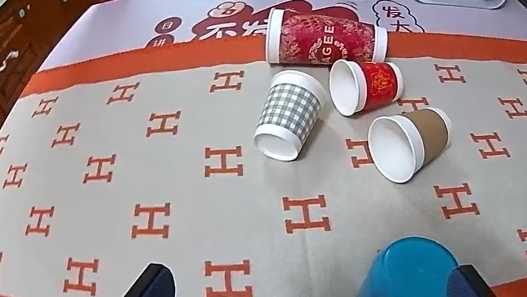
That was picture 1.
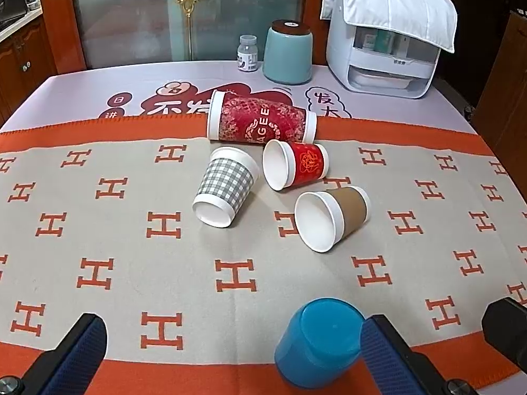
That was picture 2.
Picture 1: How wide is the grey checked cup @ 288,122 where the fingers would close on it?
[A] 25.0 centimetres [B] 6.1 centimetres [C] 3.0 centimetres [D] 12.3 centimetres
B
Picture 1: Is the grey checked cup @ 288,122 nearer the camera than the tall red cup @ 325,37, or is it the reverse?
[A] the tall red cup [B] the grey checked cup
B
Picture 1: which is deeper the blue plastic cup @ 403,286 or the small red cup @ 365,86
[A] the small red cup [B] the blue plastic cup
A
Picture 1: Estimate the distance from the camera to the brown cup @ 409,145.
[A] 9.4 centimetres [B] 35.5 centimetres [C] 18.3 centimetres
B
